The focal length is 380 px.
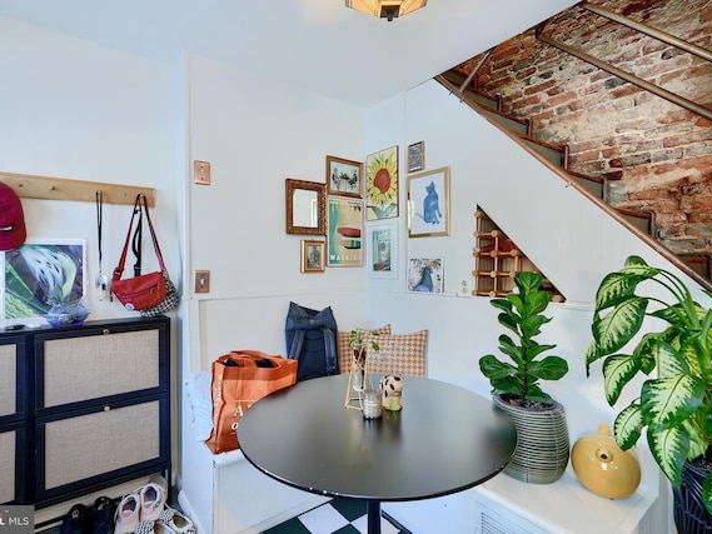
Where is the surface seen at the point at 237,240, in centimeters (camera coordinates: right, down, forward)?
(-78, -17, 246)

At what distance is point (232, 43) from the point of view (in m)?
2.16

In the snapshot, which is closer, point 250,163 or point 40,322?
point 40,322

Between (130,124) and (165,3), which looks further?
(130,124)

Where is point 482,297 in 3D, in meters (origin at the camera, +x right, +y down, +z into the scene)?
(0.74, 0.18, 2.25)

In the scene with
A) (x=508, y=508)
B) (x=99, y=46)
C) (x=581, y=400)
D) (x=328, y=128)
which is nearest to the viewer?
(x=508, y=508)

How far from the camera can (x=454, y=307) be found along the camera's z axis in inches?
94.1

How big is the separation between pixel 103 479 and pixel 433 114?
9.54 feet

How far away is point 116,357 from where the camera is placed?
2026 mm

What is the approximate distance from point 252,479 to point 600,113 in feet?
9.19

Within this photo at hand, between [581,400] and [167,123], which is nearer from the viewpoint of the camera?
[581,400]

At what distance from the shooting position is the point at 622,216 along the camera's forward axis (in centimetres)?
173

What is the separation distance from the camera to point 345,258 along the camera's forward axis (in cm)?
300

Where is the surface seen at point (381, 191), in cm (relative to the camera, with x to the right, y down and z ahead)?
(19, -58, 296)

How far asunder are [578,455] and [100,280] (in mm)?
2557

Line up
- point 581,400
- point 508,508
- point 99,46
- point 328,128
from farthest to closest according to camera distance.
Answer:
point 328,128
point 99,46
point 581,400
point 508,508

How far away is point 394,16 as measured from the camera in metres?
1.50

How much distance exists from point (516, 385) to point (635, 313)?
708 millimetres

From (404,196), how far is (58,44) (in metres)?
2.24

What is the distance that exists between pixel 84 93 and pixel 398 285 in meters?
2.29

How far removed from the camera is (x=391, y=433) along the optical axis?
1247 mm

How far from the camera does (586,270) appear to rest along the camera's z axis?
1839 mm

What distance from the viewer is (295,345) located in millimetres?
2527
